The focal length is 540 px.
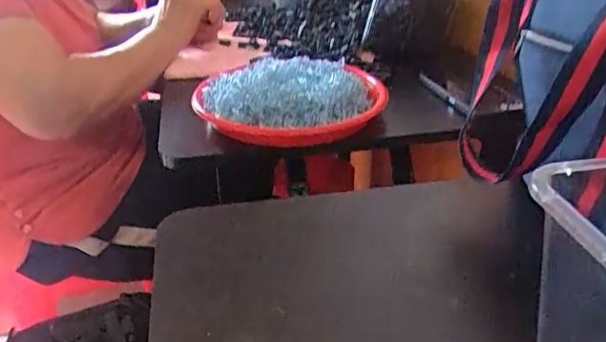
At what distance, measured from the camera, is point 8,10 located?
689mm

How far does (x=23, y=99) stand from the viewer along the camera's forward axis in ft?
2.22

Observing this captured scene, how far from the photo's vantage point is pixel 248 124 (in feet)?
2.02

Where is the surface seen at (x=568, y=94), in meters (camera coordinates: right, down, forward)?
(0.193, -0.056, 0.395)

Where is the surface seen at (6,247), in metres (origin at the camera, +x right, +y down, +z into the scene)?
(-0.465, 0.120, 0.853)

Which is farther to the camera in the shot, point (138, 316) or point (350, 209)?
point (138, 316)

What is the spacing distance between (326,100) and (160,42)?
1.112 feet

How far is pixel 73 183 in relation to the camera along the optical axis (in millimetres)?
812

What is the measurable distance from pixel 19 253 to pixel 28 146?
0.614 feet

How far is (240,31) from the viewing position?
106.1 cm

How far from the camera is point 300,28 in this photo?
0.93m

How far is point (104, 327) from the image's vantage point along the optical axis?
716mm

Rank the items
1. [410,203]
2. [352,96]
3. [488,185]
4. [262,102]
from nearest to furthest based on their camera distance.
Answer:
[488,185] → [410,203] → [262,102] → [352,96]

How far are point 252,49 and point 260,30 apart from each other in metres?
0.07

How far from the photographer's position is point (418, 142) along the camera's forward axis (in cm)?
69.1

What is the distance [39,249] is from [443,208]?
64.6 centimetres

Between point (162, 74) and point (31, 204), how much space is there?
277mm

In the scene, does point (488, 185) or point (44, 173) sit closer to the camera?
point (488, 185)

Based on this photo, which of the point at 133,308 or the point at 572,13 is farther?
the point at 133,308

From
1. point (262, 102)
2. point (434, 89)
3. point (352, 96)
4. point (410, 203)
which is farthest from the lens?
point (434, 89)

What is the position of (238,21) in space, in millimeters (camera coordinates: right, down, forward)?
(-129, -297, 1080)

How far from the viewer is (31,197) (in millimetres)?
803

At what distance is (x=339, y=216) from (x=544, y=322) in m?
0.23
